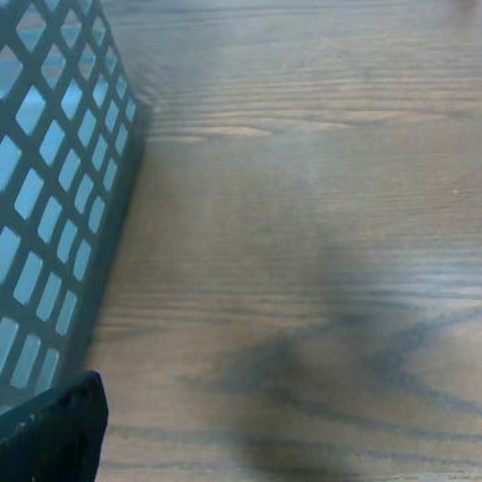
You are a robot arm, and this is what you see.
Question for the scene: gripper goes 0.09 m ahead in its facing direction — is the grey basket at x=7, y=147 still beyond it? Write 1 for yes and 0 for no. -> 1
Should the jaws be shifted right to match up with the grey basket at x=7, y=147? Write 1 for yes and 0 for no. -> 0
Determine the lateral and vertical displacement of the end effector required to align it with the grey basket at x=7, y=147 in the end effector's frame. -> left by 0.140 m, up by 0.023 m
